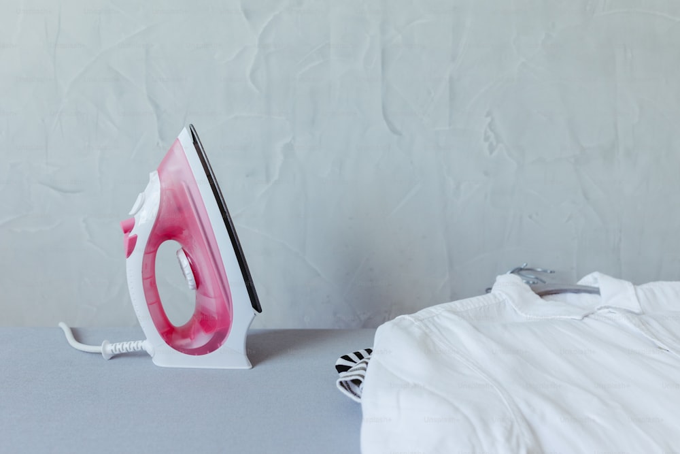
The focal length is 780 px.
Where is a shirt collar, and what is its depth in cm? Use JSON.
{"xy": [568, 301], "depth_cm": 97.5}
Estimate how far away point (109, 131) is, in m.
1.084
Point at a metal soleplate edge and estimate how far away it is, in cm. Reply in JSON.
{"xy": [226, 220], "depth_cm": 86.9}
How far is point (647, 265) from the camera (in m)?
1.131
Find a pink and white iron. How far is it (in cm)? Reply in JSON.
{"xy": [200, 263], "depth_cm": 90.1}
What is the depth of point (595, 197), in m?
1.110
